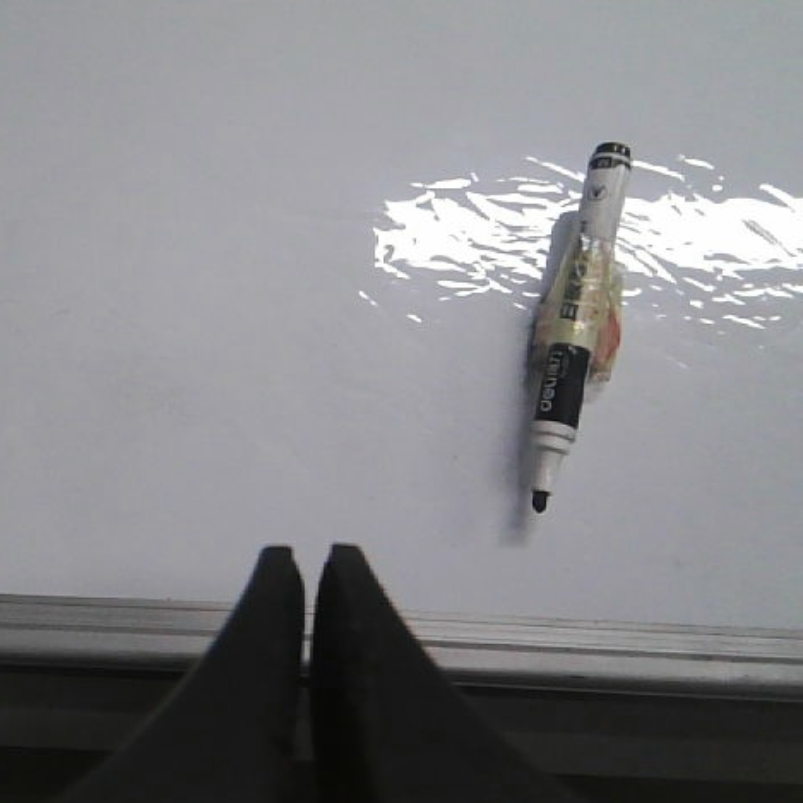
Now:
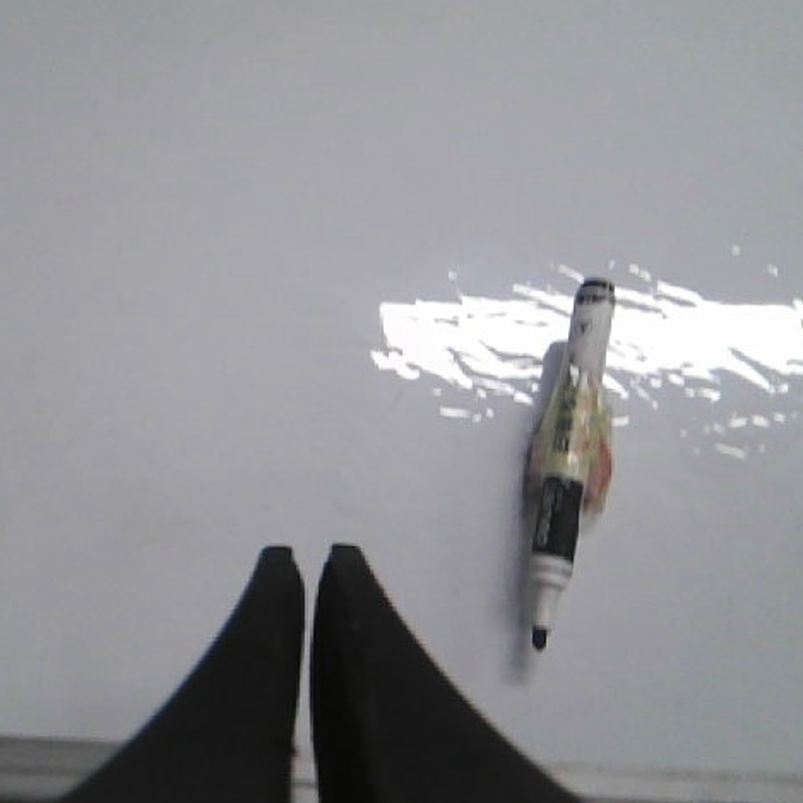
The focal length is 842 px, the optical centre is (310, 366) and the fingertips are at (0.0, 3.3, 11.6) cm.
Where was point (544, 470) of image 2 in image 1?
[549, 339]
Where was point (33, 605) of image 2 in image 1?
[27, 469]
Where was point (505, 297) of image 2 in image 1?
[513, 170]
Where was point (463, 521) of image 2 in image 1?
[464, 390]
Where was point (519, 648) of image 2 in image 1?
[519, 510]
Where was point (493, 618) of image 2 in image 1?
[493, 483]
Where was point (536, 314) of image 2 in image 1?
[544, 191]
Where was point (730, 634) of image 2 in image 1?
[733, 498]
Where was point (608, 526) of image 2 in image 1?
[614, 393]
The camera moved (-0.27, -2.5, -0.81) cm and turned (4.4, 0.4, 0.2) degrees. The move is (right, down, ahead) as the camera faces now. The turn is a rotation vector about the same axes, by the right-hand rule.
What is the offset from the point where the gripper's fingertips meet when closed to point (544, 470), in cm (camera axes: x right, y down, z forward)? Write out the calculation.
In image 1: (549, 339)
Lens distortion: small
Without the rotation = (549, 339) rotated by (-4.4, -0.4, -0.2) degrees = (543, 403)
Shift in y = 403 - 470 = -67 px
Pixels from centre = 403 - 366 = 37 px
Depth = (focal length * move down - pixels from centre * move ahead) / shift = (842 * (-2.5) - 37 * (-0.81)) / (-67) = (-2105 - (-29.97)) / (-67) = -2075.03 / (-67) = 31.0 cm
Right of the camera = (x - centre x) * depth / focal length = (544 - 310) * 31.0 / 842 = 8.6 cm
Down from the camera = (y - centre y) * depth / focal length = (470 - 366) * 31.0 / 842 = 3.8 cm
From the fingertips = (right, down, depth) - fingertips = (8.6, 3.8, 31.0) - (0.0, 3.3, 11.6) = (8.6, 0.5, 19.4) cm
Is that point where the fingertips would close? no
